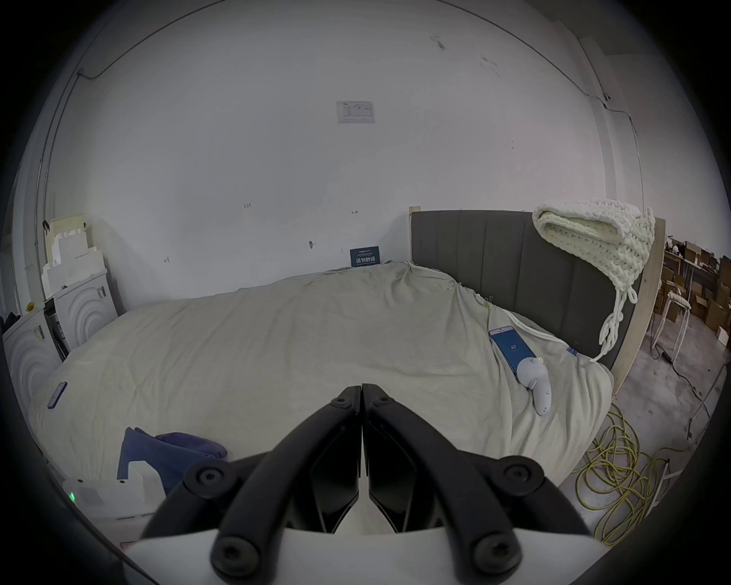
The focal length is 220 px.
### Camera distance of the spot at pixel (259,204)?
Roughly 105.7 centimetres

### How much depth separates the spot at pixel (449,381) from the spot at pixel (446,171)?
Roughly 85.0 centimetres

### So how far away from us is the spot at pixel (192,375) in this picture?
Roughly 40.4 centimetres

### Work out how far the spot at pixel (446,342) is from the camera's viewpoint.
Roughly 48.0 centimetres

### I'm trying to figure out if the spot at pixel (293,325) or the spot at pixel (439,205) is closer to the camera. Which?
The spot at pixel (293,325)

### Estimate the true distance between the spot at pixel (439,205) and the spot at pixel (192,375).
Roughly 149.5 centimetres

